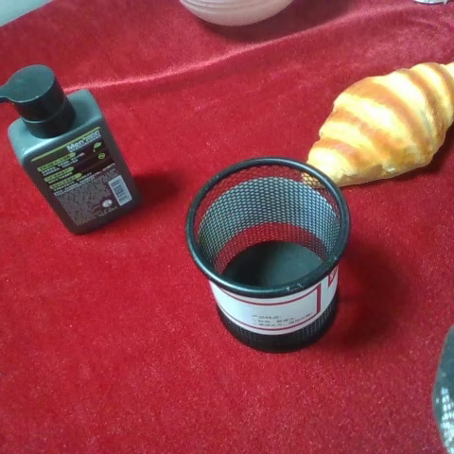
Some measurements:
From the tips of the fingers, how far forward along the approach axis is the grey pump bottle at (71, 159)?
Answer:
About 281 mm, forward only.
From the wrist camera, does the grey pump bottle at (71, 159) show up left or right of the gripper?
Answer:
Hmm, left.
